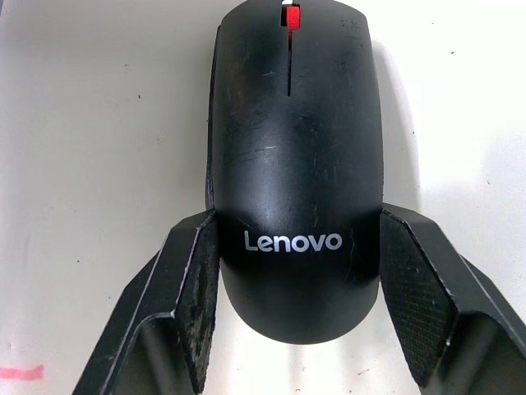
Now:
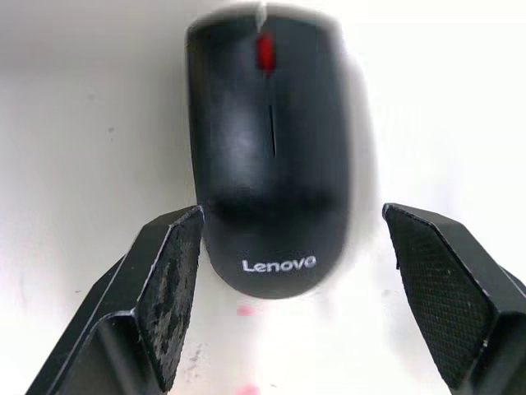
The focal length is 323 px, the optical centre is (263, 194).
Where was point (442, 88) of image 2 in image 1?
[508, 64]
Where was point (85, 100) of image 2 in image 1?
[110, 56]
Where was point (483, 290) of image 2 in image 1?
on the gripper
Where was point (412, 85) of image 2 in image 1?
[470, 59]
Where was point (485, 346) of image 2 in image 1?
on the gripper
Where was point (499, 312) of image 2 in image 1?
on the gripper
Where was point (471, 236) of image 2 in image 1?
on the gripper
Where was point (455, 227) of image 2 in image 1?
on the gripper
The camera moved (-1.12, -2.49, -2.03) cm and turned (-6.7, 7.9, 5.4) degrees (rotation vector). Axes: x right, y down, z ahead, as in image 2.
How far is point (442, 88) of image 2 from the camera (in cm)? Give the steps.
Match in image 1: (508, 64)
Lens distortion: small
Corrected for the turn = (508, 64) rotated by (6.7, -7.9, -5.4) degrees = (441, 11)
Parallax in y = 11 - 88 = -77 px
Pixels from centre = 11 - 194 = -183 px
Depth = (focal length * move down - pixels from centre * move ahead) / parallax = (323 * (-2.49) - (-183) * (-2.03)) / (-77) = (-804.27 - 371.49) / (-77) = -1175.76 / (-77) = 15.3 cm
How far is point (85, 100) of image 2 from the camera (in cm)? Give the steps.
Match in image 1: (110, 56)
Lens distortion: small
Corrected for the turn = (110, 56) rotated by (6.7, -7.9, -5.4) degrees = (23, 14)
Parallax in y = 14 - 100 = -86 px
Pixels from centre = 14 - 194 = -180 px
Depth = (focal length * move down - pixels from centre * move ahead) / parallax = (323 * (-2.49) - (-180) * (-2.03)) / (-86) = (-804.27 - 365.4) / (-86) = -1169.67 / (-86) = 13.6 cm
